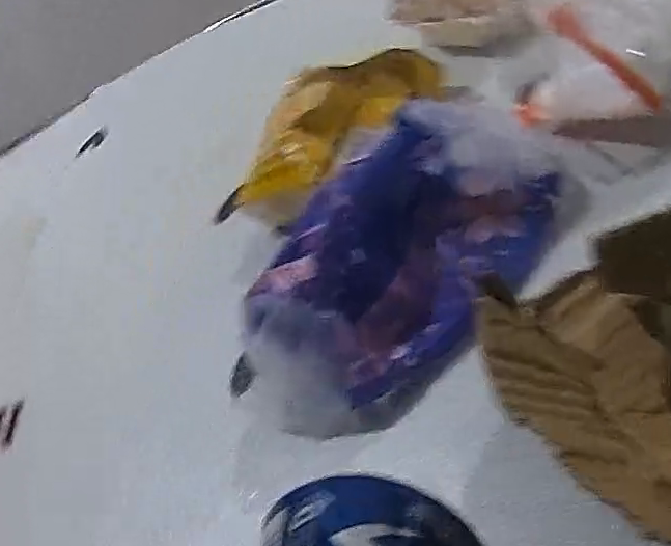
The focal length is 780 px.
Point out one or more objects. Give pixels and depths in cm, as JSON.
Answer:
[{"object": "yellow snack bag", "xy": [337, 126], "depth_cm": 34.4}]

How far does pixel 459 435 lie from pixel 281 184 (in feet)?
0.482

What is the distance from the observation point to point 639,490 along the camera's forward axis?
0.520 feet

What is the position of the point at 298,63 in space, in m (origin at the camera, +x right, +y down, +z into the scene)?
(-0.023, -0.133, 0.474)

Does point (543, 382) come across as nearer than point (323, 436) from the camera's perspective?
Yes

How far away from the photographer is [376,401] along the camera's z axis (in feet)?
0.856

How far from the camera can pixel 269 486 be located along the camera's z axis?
263mm

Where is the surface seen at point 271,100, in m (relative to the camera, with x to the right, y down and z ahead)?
(-0.037, -0.105, 0.458)

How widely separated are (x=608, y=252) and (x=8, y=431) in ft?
1.027

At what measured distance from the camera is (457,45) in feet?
1.273

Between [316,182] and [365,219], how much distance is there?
0.199 feet

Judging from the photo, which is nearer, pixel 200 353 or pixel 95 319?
pixel 200 353

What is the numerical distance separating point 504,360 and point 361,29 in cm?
32.5

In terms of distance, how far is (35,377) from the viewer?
39.3 cm

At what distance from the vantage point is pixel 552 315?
0.642ft

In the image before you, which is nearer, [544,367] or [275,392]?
[544,367]

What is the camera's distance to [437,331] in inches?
10.37

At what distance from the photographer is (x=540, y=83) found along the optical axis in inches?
13.53
